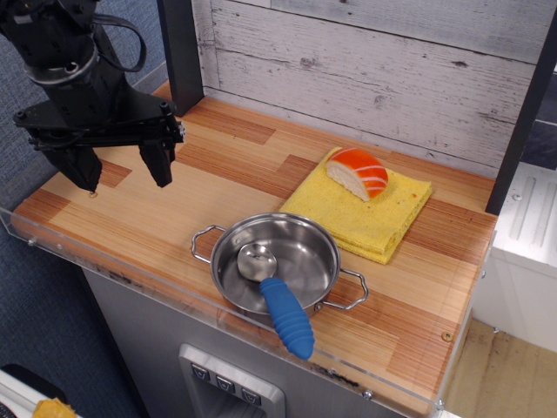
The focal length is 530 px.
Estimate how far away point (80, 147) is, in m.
0.347
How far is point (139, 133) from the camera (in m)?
0.335
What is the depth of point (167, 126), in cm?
33.5
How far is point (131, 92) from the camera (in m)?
0.330
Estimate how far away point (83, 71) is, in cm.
28.1
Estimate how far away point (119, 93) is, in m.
0.331
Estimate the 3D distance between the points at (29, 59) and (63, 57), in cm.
1.8
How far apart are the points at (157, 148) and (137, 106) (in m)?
0.028
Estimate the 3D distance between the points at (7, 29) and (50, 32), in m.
0.020
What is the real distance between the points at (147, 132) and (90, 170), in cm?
7.1
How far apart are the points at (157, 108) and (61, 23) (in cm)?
7.4
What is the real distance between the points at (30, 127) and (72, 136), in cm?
2.5
